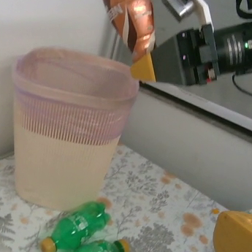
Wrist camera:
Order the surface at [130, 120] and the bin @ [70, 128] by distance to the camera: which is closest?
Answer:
bin @ [70, 128]
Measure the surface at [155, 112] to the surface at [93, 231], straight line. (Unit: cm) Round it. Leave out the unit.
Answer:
53
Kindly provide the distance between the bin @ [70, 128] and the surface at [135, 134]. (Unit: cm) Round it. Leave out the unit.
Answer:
60
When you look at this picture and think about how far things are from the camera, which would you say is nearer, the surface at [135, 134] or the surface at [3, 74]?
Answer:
surface at [3, 74]
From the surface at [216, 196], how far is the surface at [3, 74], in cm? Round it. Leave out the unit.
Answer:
74
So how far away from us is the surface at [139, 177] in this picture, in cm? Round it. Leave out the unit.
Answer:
83
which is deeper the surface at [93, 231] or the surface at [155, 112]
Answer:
surface at [155, 112]
